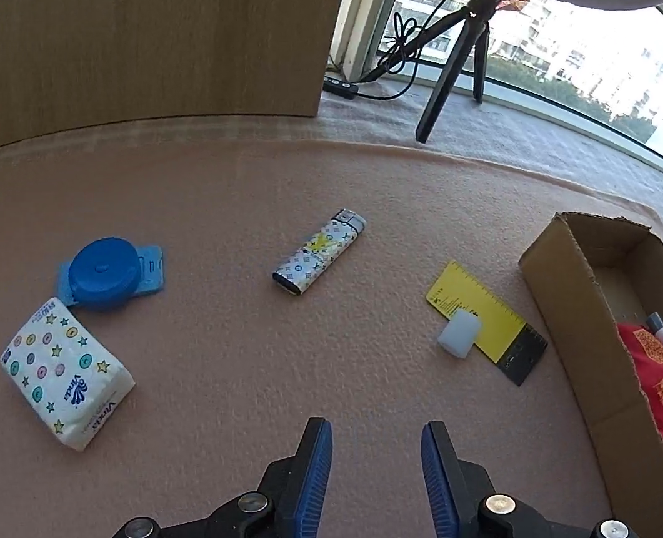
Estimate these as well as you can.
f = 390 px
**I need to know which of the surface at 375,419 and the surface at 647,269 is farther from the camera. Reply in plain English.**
Of the surface at 375,419 and the surface at 647,269, the camera is farther from the surface at 647,269.

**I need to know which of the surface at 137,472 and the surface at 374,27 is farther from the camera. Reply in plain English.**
Of the surface at 137,472 and the surface at 374,27, the camera is farther from the surface at 374,27.

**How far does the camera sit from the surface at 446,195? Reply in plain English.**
The surface at 446,195 lies at roughly 337 mm from the camera.

